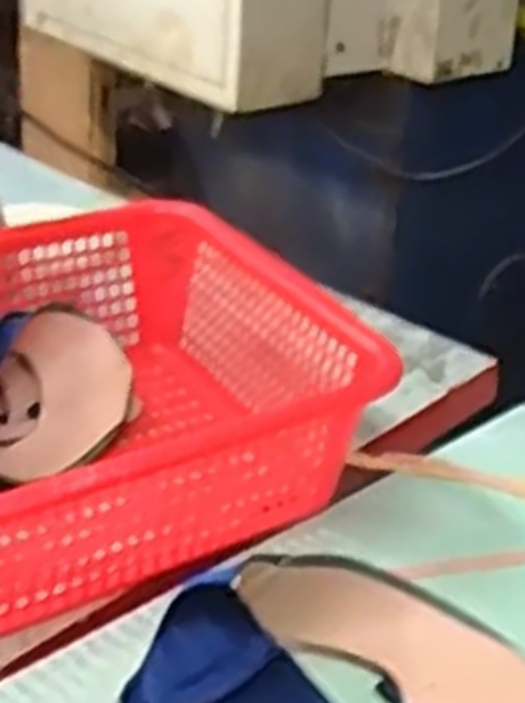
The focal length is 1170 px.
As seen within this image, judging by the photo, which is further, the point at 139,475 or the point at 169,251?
the point at 169,251

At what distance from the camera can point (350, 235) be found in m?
1.578

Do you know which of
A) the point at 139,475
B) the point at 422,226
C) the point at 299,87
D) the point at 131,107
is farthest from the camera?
the point at 131,107

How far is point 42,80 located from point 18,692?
4.332 feet

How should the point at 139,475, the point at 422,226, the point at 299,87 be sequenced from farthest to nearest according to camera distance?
the point at 422,226 → the point at 299,87 → the point at 139,475

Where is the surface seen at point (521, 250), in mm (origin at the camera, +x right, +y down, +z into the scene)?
(383, -149, 1703)

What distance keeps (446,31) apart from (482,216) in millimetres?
327

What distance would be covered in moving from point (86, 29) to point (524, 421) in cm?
86.7

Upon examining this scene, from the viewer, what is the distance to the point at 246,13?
127.7 centimetres

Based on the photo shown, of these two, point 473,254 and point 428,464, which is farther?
point 473,254

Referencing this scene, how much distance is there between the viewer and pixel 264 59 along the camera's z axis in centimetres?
132.7

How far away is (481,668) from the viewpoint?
0.642m

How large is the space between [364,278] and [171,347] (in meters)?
0.675

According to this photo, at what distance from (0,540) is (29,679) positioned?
8.5 cm

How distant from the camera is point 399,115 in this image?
1425 millimetres

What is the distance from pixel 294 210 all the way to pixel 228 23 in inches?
16.98

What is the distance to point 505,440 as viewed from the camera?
869 millimetres

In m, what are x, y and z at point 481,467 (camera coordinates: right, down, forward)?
(0.157, 0.083, 0.841)

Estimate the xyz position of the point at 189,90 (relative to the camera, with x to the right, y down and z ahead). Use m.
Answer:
(-0.087, -0.307, 1.367)

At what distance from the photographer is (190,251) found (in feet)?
3.067

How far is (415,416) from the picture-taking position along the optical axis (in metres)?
0.879

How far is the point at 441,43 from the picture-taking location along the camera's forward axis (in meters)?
1.391

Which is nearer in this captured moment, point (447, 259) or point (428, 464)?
point (428, 464)
